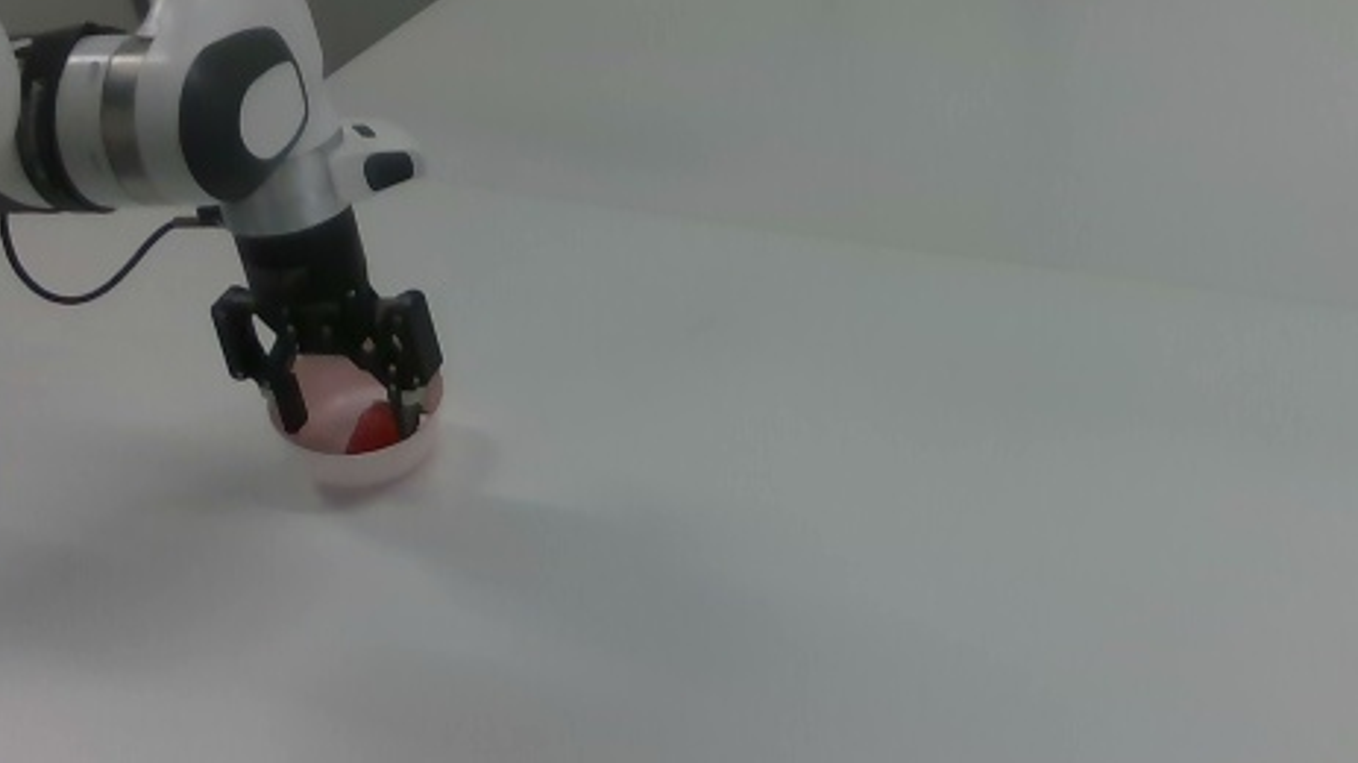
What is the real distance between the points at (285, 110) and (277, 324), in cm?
20.4
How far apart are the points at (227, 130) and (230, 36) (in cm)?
6.1
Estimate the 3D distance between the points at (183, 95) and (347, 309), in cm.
22.9
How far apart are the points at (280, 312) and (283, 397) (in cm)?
7.1
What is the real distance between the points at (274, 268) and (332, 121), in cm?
9.9
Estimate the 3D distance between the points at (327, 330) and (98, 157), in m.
0.22
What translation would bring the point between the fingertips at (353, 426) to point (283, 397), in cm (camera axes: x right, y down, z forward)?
-4.4, -2.1, -1.3
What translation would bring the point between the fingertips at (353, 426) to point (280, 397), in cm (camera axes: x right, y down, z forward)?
-4.6, -2.1, -1.3
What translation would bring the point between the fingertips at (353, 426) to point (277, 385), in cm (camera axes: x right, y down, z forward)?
-4.8, -2.8, -1.3
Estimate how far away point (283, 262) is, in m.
1.11
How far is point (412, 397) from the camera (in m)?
1.18
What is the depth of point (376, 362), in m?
1.16
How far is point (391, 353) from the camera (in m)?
1.18
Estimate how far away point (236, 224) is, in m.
1.09
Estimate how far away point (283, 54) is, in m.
1.01
